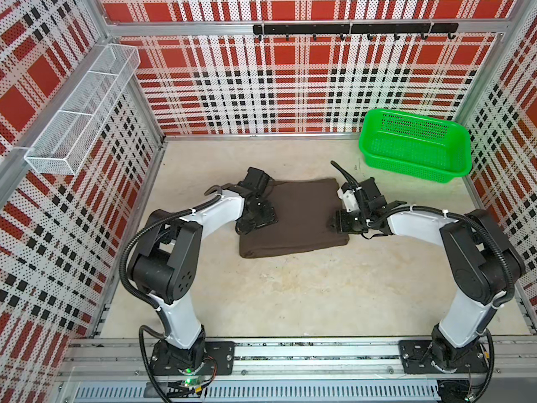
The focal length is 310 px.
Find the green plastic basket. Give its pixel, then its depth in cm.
(429, 147), 119.5 cm
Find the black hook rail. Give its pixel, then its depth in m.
(314, 29), 0.907 m
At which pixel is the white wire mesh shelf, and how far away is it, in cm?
(63, 146), 70.2 cm
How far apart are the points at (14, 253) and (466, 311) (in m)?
0.892
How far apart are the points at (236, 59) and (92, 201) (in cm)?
61.8
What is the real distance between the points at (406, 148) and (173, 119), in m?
0.927
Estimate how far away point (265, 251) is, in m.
0.892
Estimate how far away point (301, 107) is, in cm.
121.6
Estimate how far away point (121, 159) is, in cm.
103.5
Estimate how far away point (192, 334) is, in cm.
63.7
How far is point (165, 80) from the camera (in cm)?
109.0
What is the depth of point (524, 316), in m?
0.829
